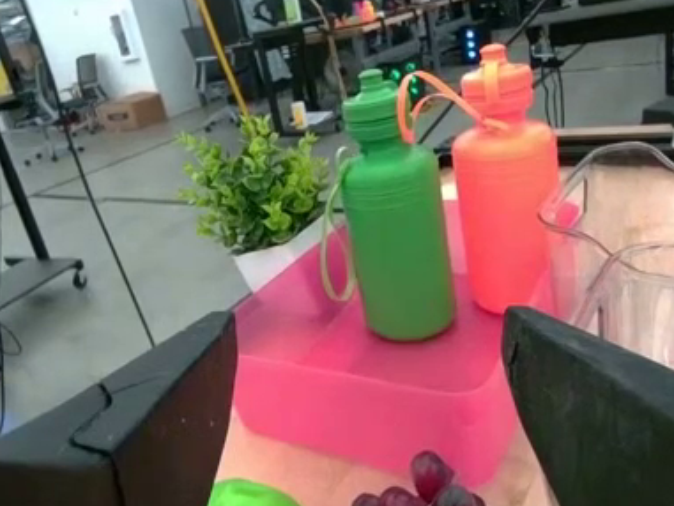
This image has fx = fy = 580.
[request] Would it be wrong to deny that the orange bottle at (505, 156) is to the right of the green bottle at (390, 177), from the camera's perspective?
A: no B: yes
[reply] B: yes
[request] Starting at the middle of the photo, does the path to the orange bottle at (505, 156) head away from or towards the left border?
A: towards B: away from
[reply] B: away from
